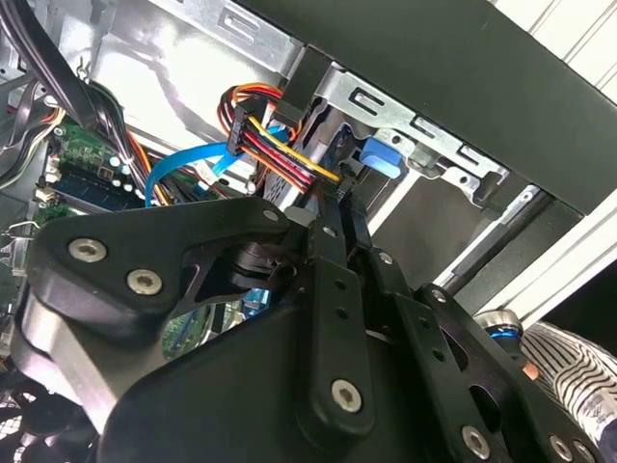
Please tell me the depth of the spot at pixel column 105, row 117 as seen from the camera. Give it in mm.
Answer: 215mm.
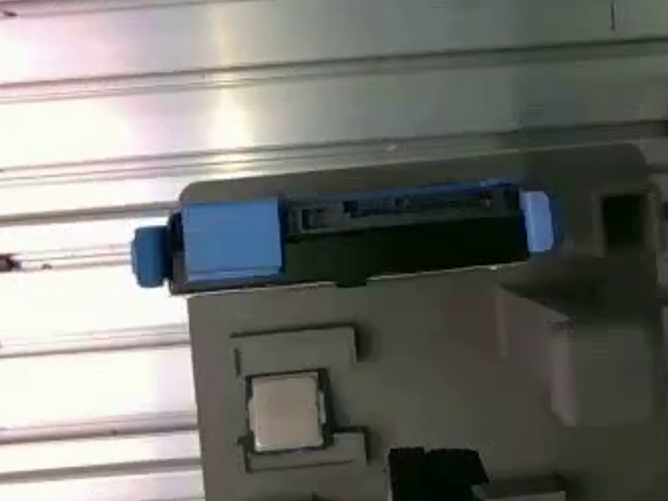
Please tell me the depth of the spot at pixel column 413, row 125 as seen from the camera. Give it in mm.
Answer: 376mm.
